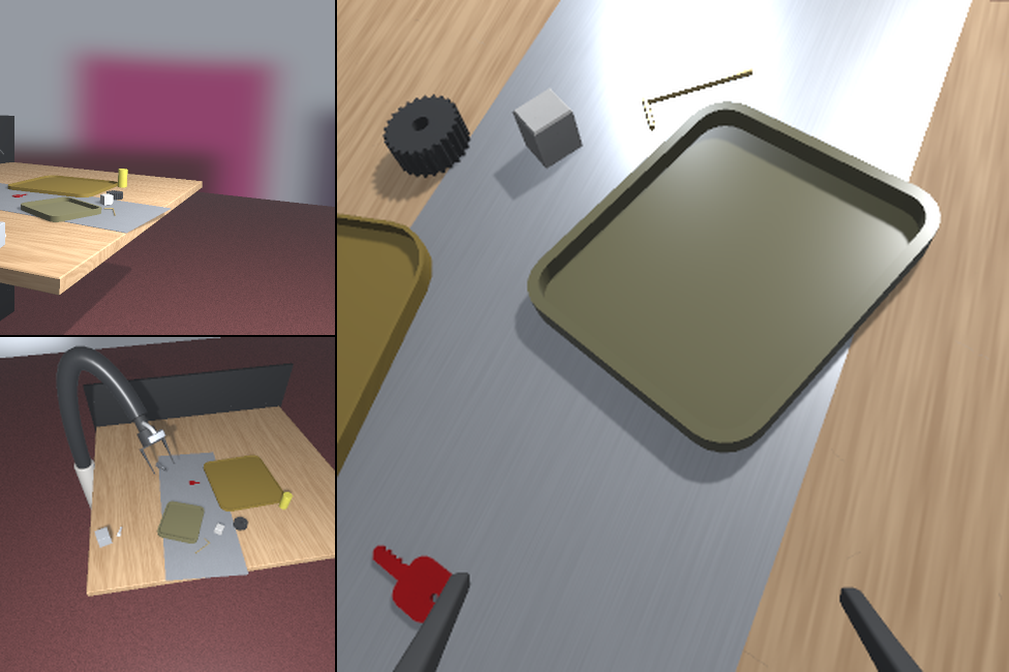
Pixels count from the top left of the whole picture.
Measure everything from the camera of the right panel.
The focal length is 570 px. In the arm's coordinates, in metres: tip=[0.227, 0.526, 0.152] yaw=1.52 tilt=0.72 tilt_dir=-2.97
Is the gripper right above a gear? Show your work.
Gear: pixel (426, 136)
Going straight down, the gripper lands at: (688, 613)
Gap right in the picture ≈ -0.156 m
Gap up in the picture ≈ 0.272 m
Picture right, in the arm's axes = (cos(yaw), sin(yaw)) = (cos(1.52), sin(1.52)) = (0.051, 0.999)
Picture up, in the arm's axes = (-sin(yaw), cos(yaw)) = (-0.999, 0.051)
Move = gap right · picture right + gap up · picture up = -0.156 · (0.051, 0.999) + 0.272 · (-0.999, 0.051) = (-0.280, -0.142) m
Target = tip + move = (0.227, 0.526) + (-0.280, -0.142) = (-0.053, 0.384) m
Length of the move = √((-0.280)² + (-0.142)²) = 0.314 m
Lined up (within 0.02 m)? 0.314 ≥ 0.02, so no
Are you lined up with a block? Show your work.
Block: pixel (549, 128)
Going straight down, the gripper lands at: (688, 613)
Gap right in the picture ≈ -0.075 m
Gap up in the picture ≈ 0.259 m
Picture right, in the arm's axes = (cos(yaw), sin(yaw)) = (cos(1.52), sin(1.52)) = (0.051, 0.999)
Picture up, in the arm's axes = (-sin(yaw), cos(yaw)) = (-0.999, 0.051)
Move = gap right · picture right + gap up · picture up = -0.075 · (0.051, 0.999) + 0.259 · (-0.999, 0.051) = (-0.263, -0.062) m
Target = tip + move = (0.227, 0.526) + (-0.263, -0.062) = (-0.036, 0.464) m
Length of the move = √((-0.263)² + (-0.062)²) = 0.270 m
Lined up (within 0.02 m)? 0.270 ≥ 0.02, so no
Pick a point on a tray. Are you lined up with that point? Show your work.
Tray: pixel (732, 269)
Going straight down, the gripper lands at: (688, 613)
Gap right in the picture ≈ 0.025 m
Gap up in the picture ≈ 0.167 m
Picture right, in the arm's axes = (cos(yaw), sin(yaw)) = (cos(1.52), sin(1.52)) = (0.051, 0.999)
Picture up, in the arm's axes = (-sin(yaw), cos(yaw)) = (-0.999, 0.051)
Move = gap right · picture right + gap up · picture up = 0.025 · (0.051, 0.999) + 0.167 · (-0.999, 0.051) = (-0.166, 0.033) m
Target = tip + move = (0.227, 0.526) + (-0.166, 0.033) = (0.061, 0.559) m
Length of the move = √((-0.166)² + 0.033²) = 0.169 m
Lined up (within 0.02 m)? 0.169 ≥ 0.02, so no
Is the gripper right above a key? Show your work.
Key: pixel (414, 582)
Going straight down, the gripper lands at: (688, 613)
Gap right in the picture ≈ -0.125 m
Gap up in the picture ≈ 0.010 m
Picture right, in the arm's axes = (cos(yaw), sin(yaw)) = (cos(1.52), sin(1.52)) = (0.051, 0.999)
Picture up, in the arm's axes = (-sin(yaw), cos(yaw)) = (-0.999, 0.051)
Move = gap right · picture right + gap up · picture up = -0.125 · (0.051, 0.999) + 0.010 · (-0.999, 0.051) = (-0.016, -0.124) m
Target = tip + move = (0.227, 0.526) + (-0.016, -0.124) = (0.211, 0.402) m
Length of the move = √((-0.016)² + (-0.124)²) = 0.125 m
Lined up (within 0.02 m)? 0.125 ≥ 0.02, so no
